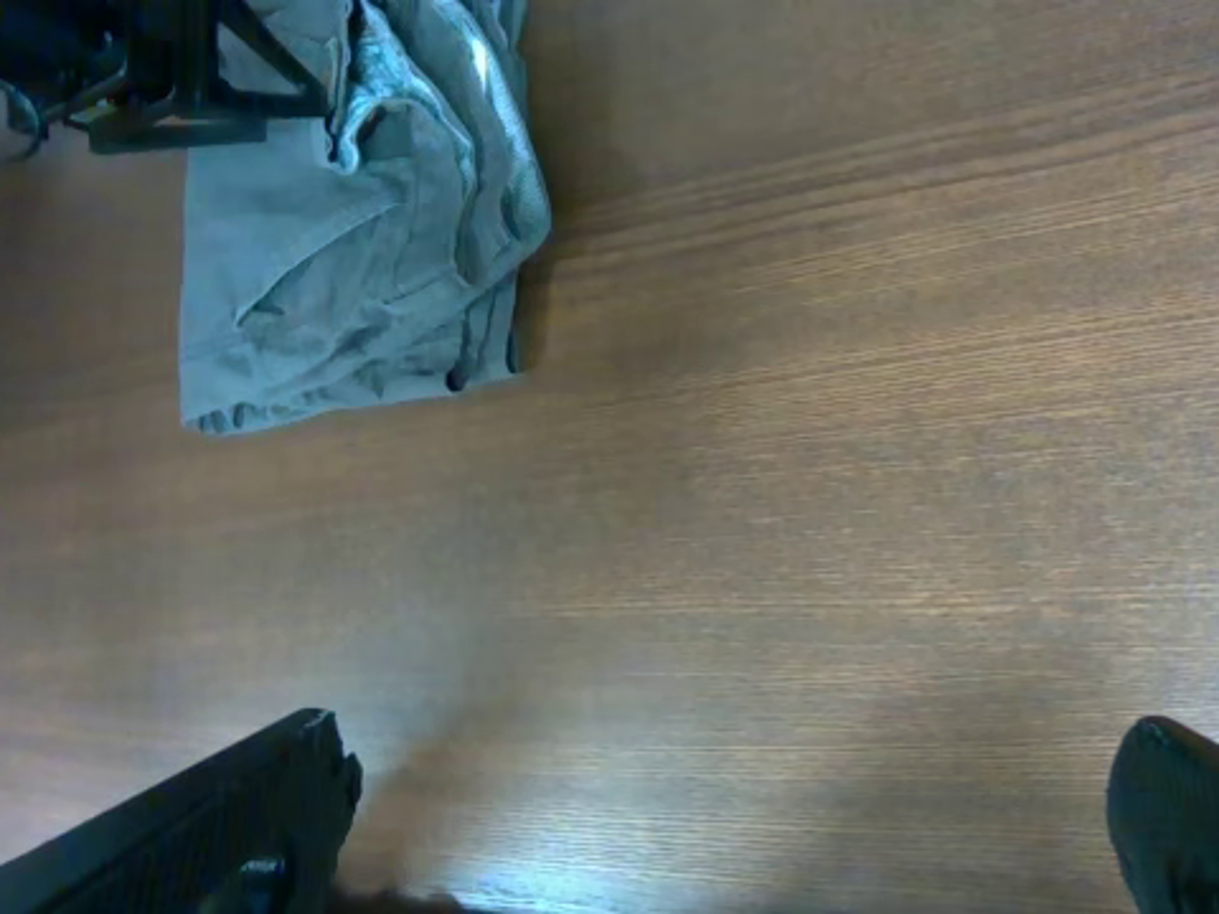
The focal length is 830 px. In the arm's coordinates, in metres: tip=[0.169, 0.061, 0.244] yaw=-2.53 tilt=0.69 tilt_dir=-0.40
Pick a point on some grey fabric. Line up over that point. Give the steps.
Grey fabric: pixel (366, 224)
Spot straight below the gripper: (990, 625)
Error right in the picture ~ -0.318 m
Error up in the picture ~ 0.210 m
Picture right, in the arm's axes = (cos(yaw), sin(yaw)) = (cos(-2.53), sin(-2.53)) = (-0.819, -0.574)
Picture up, in the arm's axes = (-sin(yaw), cos(yaw)) = (0.574, -0.819)
Move = error right * picture right + error up * picture up = -0.318 * (-0.819, -0.574) + 0.210 * (0.574, -0.819) = (0.381, 0.011) m
Target = tip + move = (0.169, 0.061) + (0.381, 0.011) = (0.550, 0.072) m
Length of the move = sqrt(0.381**2 + 0.011**2) = 0.381 m
Lined up to begin with (within 0.02 m)? 0.381 >= 0.02, so no
